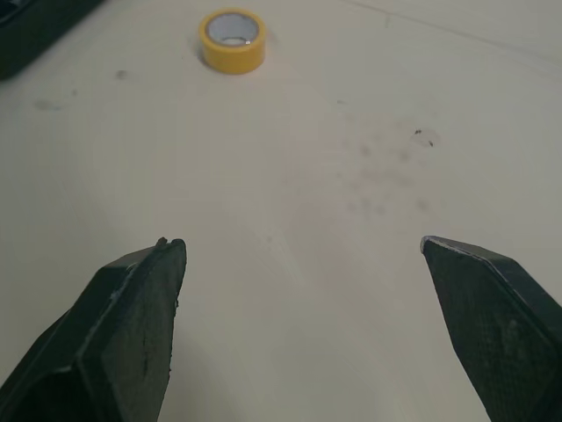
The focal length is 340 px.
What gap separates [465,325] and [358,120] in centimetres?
16.5

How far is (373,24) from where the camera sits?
0.854 feet

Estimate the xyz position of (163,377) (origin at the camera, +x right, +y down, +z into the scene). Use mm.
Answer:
(-26, 38, 78)

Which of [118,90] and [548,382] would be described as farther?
[118,90]

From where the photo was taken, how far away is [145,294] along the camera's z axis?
6.9cm

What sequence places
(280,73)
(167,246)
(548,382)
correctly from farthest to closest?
(280,73), (167,246), (548,382)

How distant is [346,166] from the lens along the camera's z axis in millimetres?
204

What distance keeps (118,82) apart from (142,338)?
0.207 metres

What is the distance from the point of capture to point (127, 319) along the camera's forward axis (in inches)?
2.38

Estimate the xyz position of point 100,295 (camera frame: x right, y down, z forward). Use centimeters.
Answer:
(-3.3, 1.6, 6.3)

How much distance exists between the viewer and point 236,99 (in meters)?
0.222

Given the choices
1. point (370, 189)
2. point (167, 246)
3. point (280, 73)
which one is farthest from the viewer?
point (280, 73)

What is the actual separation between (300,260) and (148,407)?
0.109m

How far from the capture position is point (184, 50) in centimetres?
23.9

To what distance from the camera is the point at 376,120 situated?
0.220 metres

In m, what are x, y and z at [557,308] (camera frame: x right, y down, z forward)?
(0.049, 0.017, 0.060)

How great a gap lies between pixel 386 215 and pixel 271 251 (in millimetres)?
67

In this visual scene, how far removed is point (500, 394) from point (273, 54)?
0.231 m

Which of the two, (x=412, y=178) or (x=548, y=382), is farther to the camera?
(x=412, y=178)

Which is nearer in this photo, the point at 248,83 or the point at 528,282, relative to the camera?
the point at 528,282

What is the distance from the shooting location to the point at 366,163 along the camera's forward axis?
0.675ft

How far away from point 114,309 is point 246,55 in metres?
0.207

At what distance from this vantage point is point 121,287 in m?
0.065
